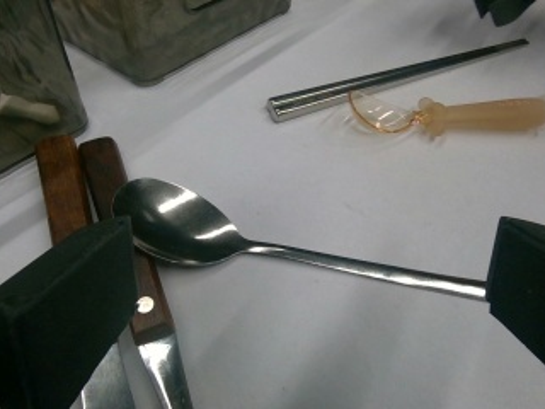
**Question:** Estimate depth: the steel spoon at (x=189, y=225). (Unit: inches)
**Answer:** approx. 5.6 inches

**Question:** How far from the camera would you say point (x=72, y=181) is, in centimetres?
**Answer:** approx. 15.2 centimetres

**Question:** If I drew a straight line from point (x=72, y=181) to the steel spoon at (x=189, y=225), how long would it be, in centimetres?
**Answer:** approx. 5.4 centimetres

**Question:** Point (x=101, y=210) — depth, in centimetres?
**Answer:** approx. 14.8 centimetres

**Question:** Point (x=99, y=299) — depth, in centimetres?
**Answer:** approx. 7.2 centimetres

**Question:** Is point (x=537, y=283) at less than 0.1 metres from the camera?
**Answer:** yes

